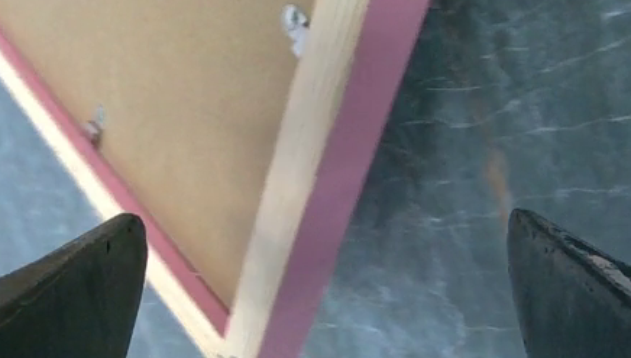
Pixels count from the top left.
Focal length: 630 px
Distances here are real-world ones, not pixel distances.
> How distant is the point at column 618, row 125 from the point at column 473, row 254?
~6.3 cm
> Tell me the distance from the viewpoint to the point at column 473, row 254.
~20.2 cm
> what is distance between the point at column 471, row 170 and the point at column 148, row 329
~24.4 cm
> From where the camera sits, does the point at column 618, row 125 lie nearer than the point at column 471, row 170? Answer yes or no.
Yes
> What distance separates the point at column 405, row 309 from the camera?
~22.8 cm
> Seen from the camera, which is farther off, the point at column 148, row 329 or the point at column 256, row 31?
The point at column 148, row 329
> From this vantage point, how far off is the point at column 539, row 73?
~17.0 cm
